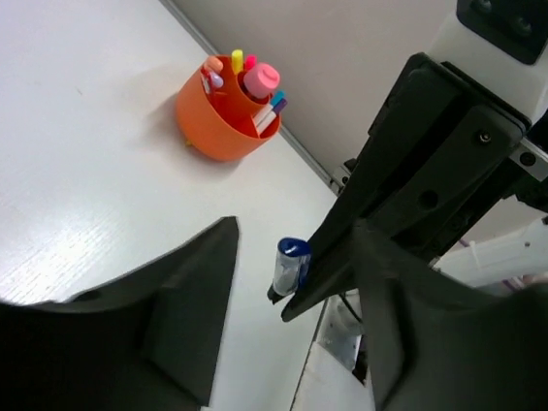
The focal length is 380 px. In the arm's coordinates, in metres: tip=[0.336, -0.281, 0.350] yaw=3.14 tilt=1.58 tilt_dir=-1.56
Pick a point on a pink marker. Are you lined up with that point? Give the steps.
Pink marker: at (261, 80)
Going straight down, the gripper lands at: (54, 386)
Error right in the picture: about 0.079 m
Error up in the picture: about 0.366 m
Picture right, in the arm's axes = (cos(yaw), sin(yaw)) = (cos(3.14), sin(3.14)) = (-1.000, 0.002)
Picture up, in the arm's axes = (-sin(yaw), cos(yaw)) = (-0.002, -1.000)
Move = error right * picture right + error up * picture up = 0.079 * (-1.000, 0.002) + 0.366 * (-0.002, -1.000) = (-0.080, -0.366) m
Target = tip + move = (0.336, -0.281) + (-0.080, -0.366) = (0.256, -0.647) m
Length of the move = sqrt((-0.080)^2 + (-0.366)^2) = 0.375 m
Lined up (within 0.02 m)? 0.375 >= 0.02, so no
